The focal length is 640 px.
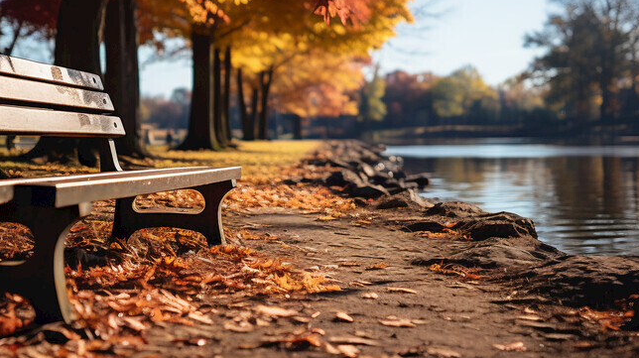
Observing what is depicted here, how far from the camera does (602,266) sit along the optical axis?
397 centimetres

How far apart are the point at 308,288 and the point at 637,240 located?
5.05m

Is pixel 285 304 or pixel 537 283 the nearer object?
pixel 285 304

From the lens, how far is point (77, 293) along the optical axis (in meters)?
3.03

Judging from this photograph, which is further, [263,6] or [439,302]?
[263,6]

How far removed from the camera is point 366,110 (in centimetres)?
7983

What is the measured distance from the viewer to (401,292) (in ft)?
12.3

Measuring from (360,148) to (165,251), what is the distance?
23.4 metres

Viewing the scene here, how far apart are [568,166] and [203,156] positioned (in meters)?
10.9

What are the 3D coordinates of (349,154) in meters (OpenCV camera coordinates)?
(0.96, -0.82, 21.17)

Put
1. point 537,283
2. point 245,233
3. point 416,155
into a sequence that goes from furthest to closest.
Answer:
point 416,155, point 245,233, point 537,283

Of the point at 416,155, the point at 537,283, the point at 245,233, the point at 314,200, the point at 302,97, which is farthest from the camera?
the point at 302,97

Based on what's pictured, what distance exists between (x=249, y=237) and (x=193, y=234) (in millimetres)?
478

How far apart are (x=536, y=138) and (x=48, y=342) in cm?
6710

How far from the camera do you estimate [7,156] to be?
900 centimetres

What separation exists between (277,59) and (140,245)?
26.2 metres

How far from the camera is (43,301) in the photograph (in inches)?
99.7

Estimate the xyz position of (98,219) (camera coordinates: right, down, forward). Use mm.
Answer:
(-1710, 319, 4868)

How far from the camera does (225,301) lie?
327cm

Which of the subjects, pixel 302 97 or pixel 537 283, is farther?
pixel 302 97

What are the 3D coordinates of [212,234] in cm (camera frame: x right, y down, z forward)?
(-74, 39, 446)

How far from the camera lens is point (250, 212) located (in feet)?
21.6

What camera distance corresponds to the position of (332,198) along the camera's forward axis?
8385 mm
